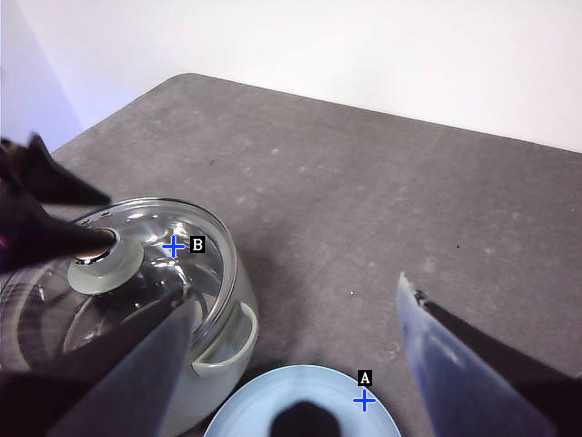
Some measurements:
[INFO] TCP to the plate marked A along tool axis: 21 centimetres
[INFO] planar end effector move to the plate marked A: 7 centimetres to the right; 26 centimetres down
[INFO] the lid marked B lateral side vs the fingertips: Left
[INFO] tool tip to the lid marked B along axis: 34 centimetres
